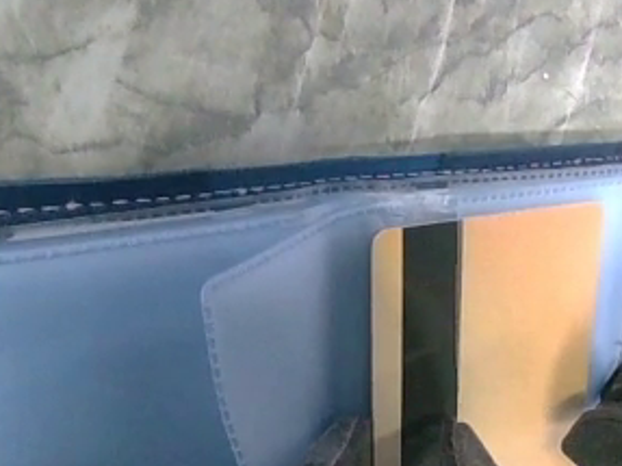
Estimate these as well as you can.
**Question:** Identify the one closer to the camera: the point at (462, 48) or the point at (178, 267). Reply in plain English.
**Answer:** The point at (178, 267) is closest.

**Question:** dist the point at (178, 267) to the point at (534, 59)? Reply in plain English.
**Answer:** Looks like 7.9 cm.

**Question:** How far is the point at (588, 94) from the point at (37, 141)? Reply in plain English.
**Answer:** My estimate is 10.5 cm.

**Question:** Distance from camera to the point at (534, 59): does it exceed 30 cm? (Y/N)
**Answer:** N

**Question:** Could you estimate how far the point at (37, 141) is from the camera? Reply in plain English.
**Answer:** About 12.3 cm.

**Question:** hey which is further back, the point at (473, 189) or the point at (74, 267)
Reply in plain English.
**Answer:** The point at (473, 189), by depth.

**Question:** Depth of the point at (588, 94) from the viewer? Reply in plain English.
**Answer:** The depth is 17.0 cm.

**Question:** Can you estimate how far the point at (473, 189) is from the point at (462, 48)? Reply in plain English.
**Answer:** 2.5 cm

